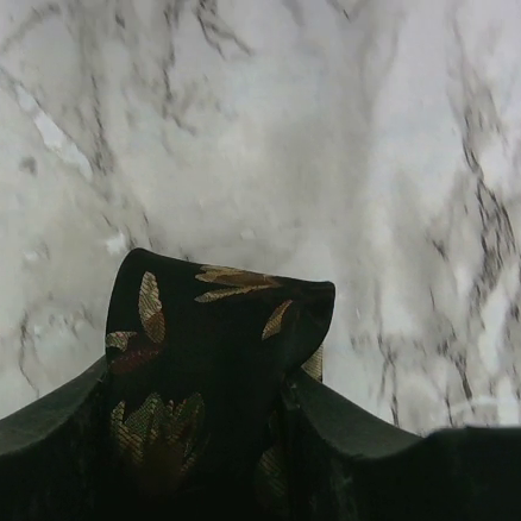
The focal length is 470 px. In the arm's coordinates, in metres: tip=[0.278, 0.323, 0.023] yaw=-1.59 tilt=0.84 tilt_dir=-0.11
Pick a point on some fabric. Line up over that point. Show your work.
Fabric: at (206, 339)
Spot straight below the gripper: (200, 349)
Offset right in the image ~ -0.001 m
Offset up in the image ~ 0.010 m
Image right, in the arm's axes = (cos(yaw), sin(yaw)) = (cos(-1.59), sin(-1.59)) = (-0.019, -1.000)
Image up, in the arm's axes = (-sin(yaw), cos(yaw)) = (1.000, -0.019)
Move = offset right * image right + offset up * image up = -0.001 * (-0.019, -1.000) + 0.010 * (1.000, -0.019) = (0.010, 0.001) m
Target = tip + move = (0.278, 0.323) + (0.010, 0.001) = (0.288, 0.324) m
Length of the move = sqrt(0.010**2 + 0.001**2) = 0.010 m
Lined up before moving (within 0.02 m)? 0.010 < 0.02, so yes
